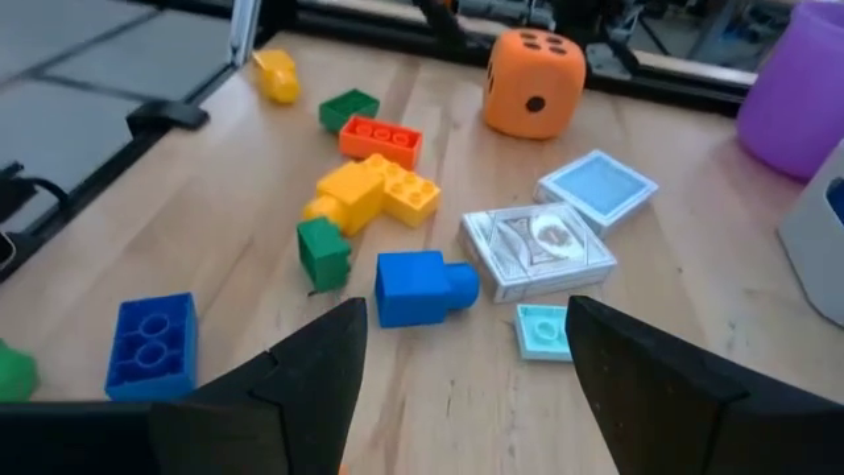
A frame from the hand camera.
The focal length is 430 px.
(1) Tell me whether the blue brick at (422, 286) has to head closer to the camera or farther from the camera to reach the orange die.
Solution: farther
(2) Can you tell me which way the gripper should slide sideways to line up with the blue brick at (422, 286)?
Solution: left
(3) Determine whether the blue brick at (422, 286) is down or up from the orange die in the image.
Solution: down
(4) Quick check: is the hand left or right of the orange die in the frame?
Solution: left
